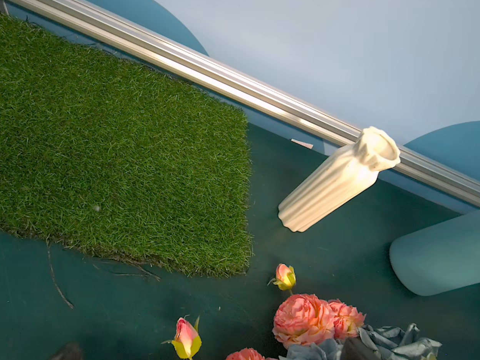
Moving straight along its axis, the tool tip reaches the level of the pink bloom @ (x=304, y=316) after 14 centimetres.
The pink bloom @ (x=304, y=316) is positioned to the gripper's right.
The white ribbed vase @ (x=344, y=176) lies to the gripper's right.
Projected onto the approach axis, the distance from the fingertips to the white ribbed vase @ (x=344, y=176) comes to 21 centimetres.
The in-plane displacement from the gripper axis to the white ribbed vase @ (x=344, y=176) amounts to 16 centimetres right and 3 centimetres down.
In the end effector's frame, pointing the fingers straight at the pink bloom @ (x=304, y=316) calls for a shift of 11 centimetres right and 16 centimetres down.
